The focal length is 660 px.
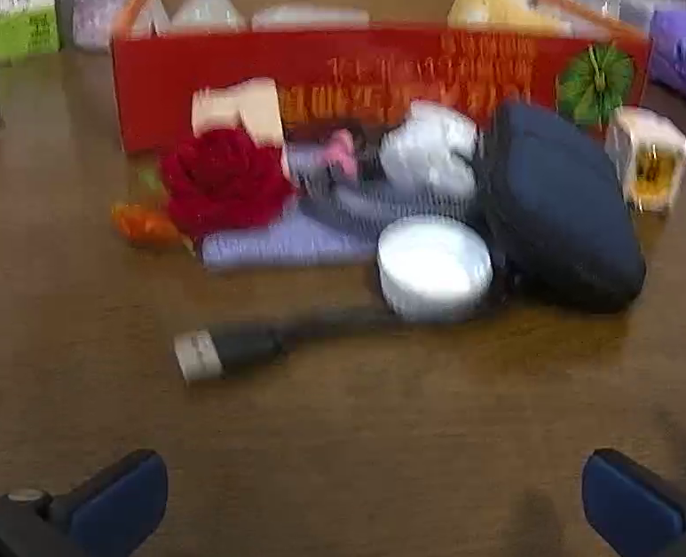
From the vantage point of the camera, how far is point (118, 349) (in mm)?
219

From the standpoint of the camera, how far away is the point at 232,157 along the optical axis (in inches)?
10.63

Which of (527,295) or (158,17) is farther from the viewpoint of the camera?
(158,17)

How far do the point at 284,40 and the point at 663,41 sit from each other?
36.6cm

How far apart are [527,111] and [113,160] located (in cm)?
22.3

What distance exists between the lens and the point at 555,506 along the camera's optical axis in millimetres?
166

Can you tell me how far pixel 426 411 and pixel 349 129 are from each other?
0.18 meters

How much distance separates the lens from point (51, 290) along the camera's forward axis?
0.25m

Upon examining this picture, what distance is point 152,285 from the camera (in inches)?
9.92

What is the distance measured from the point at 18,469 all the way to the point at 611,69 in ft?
1.22

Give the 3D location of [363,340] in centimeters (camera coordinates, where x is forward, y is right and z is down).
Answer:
(22.5, 0.7, 2.1)

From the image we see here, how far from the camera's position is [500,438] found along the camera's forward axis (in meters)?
0.19

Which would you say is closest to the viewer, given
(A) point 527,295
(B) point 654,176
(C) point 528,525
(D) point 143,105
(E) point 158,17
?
(C) point 528,525

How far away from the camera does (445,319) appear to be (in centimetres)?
22.9

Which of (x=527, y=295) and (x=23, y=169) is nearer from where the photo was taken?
(x=527, y=295)

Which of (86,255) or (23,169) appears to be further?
(23,169)

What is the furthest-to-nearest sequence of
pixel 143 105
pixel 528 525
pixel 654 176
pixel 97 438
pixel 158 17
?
pixel 158 17 > pixel 143 105 > pixel 654 176 > pixel 97 438 > pixel 528 525

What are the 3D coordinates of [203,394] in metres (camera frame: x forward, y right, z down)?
(0.202, -0.044, 0.036)

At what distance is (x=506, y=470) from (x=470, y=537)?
0.03 metres

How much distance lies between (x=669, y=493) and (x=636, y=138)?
241 mm

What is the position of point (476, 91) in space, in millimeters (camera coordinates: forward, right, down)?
(364, 75, -107)

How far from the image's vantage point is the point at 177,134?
35.3cm

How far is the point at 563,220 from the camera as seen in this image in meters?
0.22
